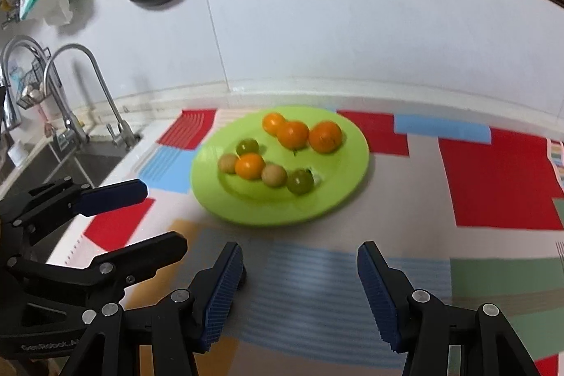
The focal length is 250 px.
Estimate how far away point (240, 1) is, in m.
0.291
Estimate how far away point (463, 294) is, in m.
0.168
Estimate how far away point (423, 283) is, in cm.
18.4
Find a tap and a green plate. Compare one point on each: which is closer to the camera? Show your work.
Tap: at (126, 134), depth ≈ 41.4 cm
Green plate: at (237, 200), depth ≈ 26.2 cm
Compare the depths: 26.2 < 41.4
Closer to the camera: green plate
